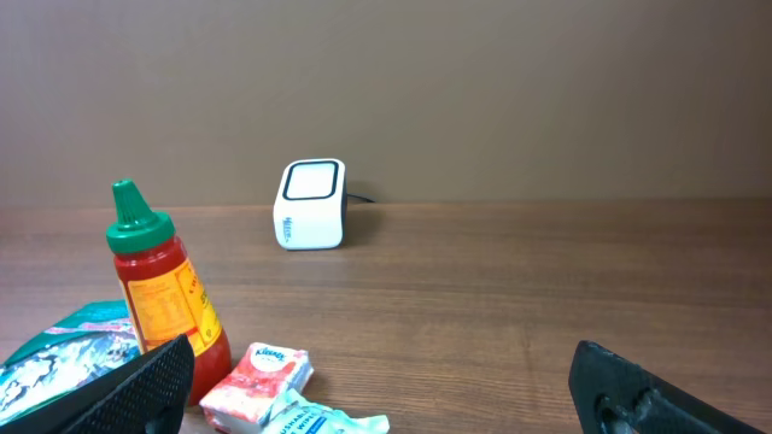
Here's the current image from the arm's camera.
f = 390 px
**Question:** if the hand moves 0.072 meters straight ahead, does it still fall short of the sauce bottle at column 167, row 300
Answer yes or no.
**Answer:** Yes.

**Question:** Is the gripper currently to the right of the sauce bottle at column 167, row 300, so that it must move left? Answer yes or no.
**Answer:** Yes.

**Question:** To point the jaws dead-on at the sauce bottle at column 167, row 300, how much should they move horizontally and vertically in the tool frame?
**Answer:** Left: 0.148 meters, down: 0.093 meters.

